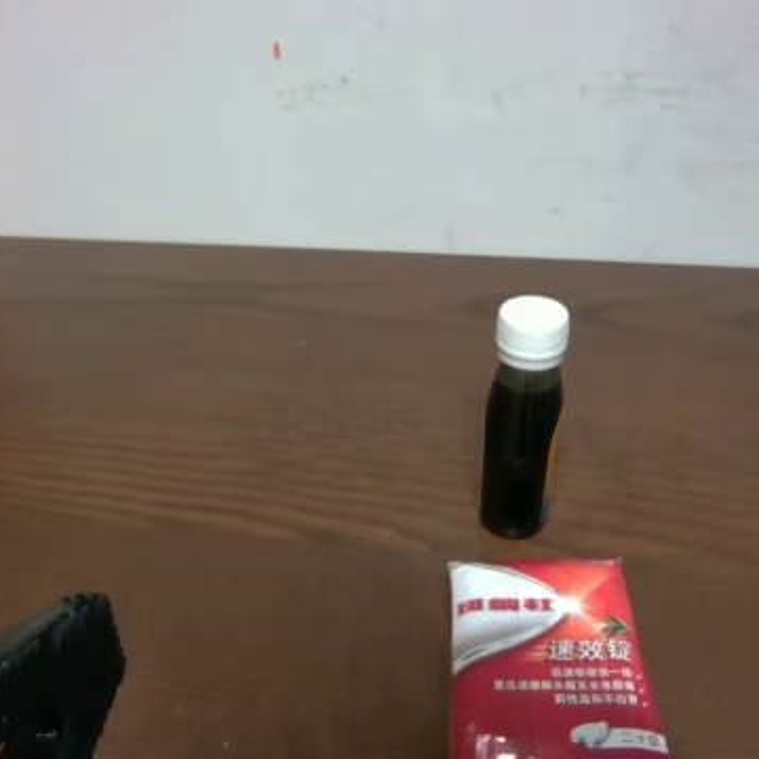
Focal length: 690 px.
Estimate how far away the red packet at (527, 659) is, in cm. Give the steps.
Physical span ≈ 6.5 cm
Edge pixels: (451, 661), (641, 658)
Span in pixels = √((641 - 451)² + (661 - 658)²) = 190 px
Depth = focal length × physical span / span in pixels = 690 × 6.5 / 190 = 23.6 cm
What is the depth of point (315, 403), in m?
0.427
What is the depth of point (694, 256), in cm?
58.4
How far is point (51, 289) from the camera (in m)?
0.568
